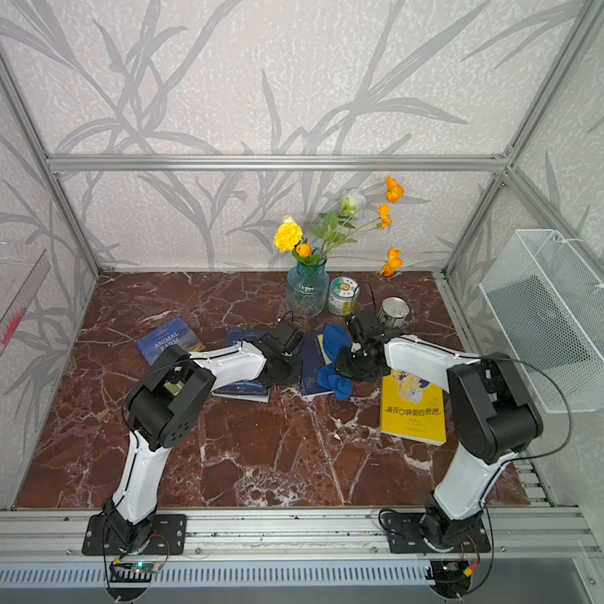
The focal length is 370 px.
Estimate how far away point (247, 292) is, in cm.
117.7
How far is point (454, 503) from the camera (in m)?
0.622
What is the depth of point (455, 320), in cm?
113.3
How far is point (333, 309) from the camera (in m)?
1.104
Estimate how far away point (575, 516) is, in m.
0.789
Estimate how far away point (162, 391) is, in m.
0.563
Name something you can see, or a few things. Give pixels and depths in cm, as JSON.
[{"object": "glass vase with flowers", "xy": [308, 285], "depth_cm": 104.2}, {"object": "aluminium front rail frame", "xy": [522, 536], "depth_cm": 77.3}, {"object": "green labelled tin can", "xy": [344, 289], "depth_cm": 106.8}, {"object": "white wire mesh basket", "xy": [596, 360], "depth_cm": 60.1}]
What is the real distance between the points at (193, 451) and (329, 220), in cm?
66.0
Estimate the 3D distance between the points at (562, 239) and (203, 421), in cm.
89.3
